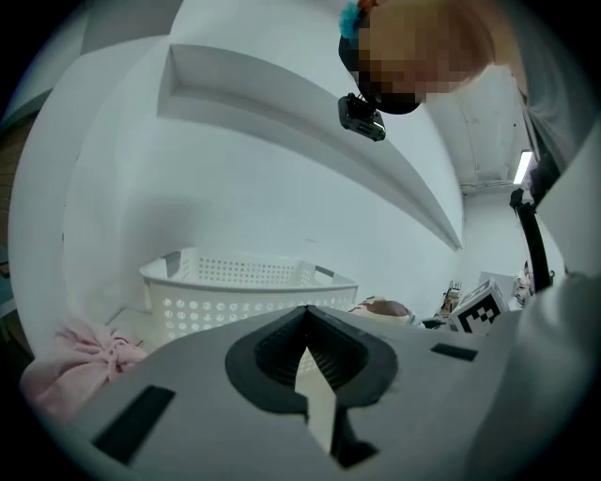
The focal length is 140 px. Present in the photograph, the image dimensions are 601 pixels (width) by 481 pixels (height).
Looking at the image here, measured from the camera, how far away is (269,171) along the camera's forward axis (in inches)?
16.23

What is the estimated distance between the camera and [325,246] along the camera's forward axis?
0.524m

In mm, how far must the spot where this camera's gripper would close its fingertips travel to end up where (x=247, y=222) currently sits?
340

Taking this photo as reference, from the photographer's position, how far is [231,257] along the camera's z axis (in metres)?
0.363

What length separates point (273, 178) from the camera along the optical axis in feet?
1.375

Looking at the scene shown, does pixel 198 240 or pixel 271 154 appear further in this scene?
pixel 271 154

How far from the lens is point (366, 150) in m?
0.559

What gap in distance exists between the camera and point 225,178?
35.4 centimetres

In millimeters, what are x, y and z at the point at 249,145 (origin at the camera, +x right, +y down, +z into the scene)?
(-161, -287, 374)

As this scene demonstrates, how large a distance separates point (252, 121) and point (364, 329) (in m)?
0.561

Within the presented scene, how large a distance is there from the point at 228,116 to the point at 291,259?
50.4 centimetres

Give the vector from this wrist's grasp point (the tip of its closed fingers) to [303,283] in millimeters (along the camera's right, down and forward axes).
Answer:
(-2, 83, 308)

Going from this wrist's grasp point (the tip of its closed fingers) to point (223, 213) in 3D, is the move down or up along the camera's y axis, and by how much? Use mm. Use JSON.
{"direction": "up", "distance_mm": 122}

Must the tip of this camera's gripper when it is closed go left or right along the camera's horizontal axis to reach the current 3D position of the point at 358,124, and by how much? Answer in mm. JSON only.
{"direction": "right", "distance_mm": 36}

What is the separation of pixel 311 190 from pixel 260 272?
0.324 m

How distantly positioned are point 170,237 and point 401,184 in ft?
3.756

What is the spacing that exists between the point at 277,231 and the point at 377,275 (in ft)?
1.992

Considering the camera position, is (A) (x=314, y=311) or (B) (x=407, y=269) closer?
(A) (x=314, y=311)

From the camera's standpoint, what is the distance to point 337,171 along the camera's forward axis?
53.8 cm

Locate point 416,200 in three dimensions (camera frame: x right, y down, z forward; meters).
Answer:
(0.896, -0.297, 0.912)

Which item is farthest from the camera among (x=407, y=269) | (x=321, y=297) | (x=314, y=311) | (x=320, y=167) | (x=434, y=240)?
(x=434, y=240)

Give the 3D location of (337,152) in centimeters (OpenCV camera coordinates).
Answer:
(15.0, -36.3, 53.5)

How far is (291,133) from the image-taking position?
17.14 inches

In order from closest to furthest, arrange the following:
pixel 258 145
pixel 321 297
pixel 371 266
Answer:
pixel 321 297
pixel 258 145
pixel 371 266

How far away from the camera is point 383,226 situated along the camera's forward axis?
707 mm

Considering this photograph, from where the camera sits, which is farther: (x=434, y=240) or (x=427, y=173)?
(x=434, y=240)

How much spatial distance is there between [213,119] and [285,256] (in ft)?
1.620
